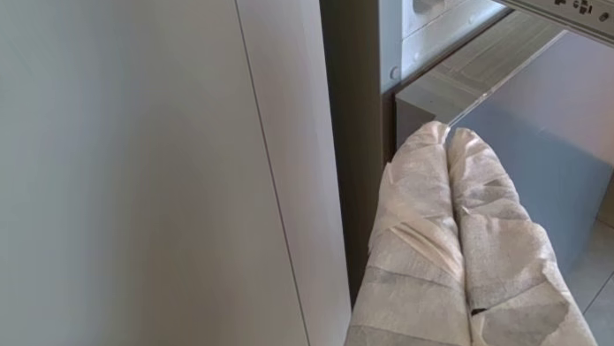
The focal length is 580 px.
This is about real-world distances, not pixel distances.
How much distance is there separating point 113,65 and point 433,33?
10.57 inches

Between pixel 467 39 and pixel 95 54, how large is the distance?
0.332 metres

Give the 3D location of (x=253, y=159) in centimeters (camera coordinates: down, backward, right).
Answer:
(-1.0, -42.4, -3.8)

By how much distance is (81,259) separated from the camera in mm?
364

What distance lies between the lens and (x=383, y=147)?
0.504 m

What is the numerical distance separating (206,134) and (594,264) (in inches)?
42.99

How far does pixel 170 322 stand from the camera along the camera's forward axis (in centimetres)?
45.1

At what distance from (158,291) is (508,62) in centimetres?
33.4

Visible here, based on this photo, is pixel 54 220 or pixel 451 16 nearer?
pixel 54 220

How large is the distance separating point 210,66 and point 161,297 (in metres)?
0.174

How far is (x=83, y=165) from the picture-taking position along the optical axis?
13.10 inches

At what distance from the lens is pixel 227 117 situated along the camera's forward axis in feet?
1.262

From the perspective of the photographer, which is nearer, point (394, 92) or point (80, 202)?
point (80, 202)

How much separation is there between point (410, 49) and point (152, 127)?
220mm

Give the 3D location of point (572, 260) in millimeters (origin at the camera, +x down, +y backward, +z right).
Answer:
(179, -1129, 541)

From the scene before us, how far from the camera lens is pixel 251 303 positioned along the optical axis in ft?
1.687

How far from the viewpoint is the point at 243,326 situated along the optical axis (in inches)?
20.57

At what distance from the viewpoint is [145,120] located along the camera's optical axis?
345mm

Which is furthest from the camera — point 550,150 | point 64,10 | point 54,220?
point 550,150

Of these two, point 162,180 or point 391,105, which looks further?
point 391,105

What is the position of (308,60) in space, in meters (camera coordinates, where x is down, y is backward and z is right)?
(-0.080, -0.415, 0.001)

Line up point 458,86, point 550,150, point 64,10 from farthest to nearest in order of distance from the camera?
point 550,150, point 458,86, point 64,10

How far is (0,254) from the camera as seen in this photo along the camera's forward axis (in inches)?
12.85
